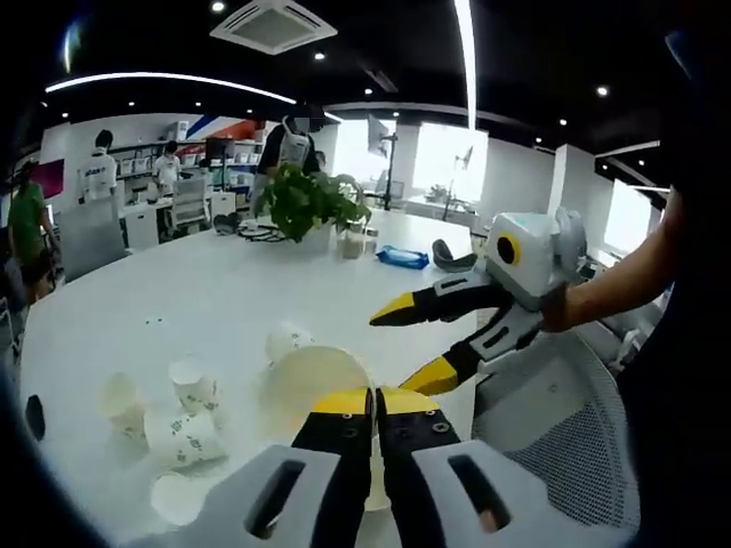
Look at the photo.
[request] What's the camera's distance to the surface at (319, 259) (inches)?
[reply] 30.9
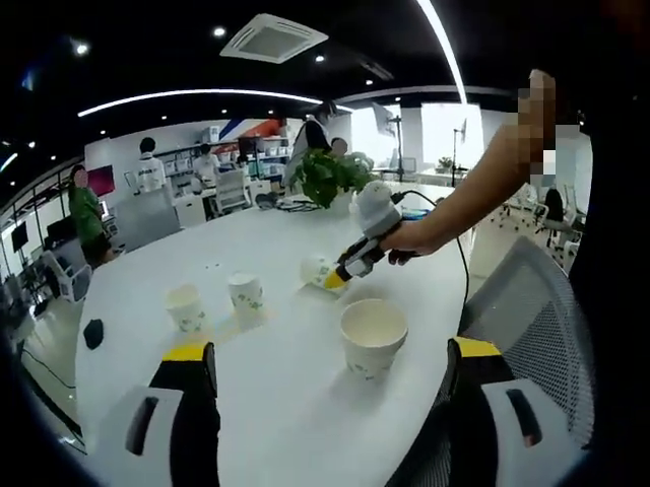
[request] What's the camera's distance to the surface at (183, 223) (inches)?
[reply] 92.6
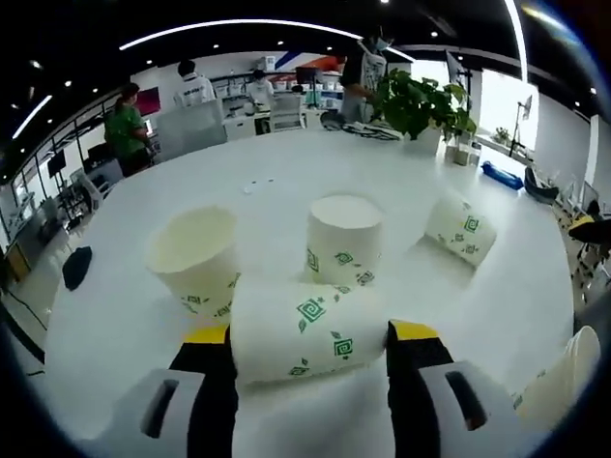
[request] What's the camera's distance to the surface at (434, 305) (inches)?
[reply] 6.1
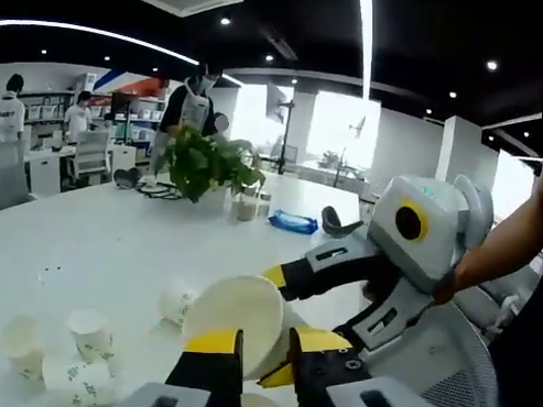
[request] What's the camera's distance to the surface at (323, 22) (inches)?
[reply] 104.3
